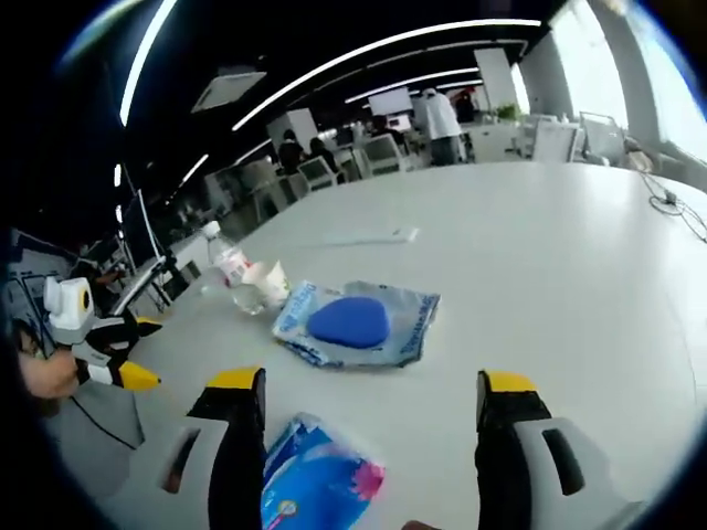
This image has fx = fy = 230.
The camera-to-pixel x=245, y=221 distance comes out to 4.5 m.
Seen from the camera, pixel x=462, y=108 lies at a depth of 3.9 m.
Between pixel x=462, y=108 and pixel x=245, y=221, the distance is 5.4 m.
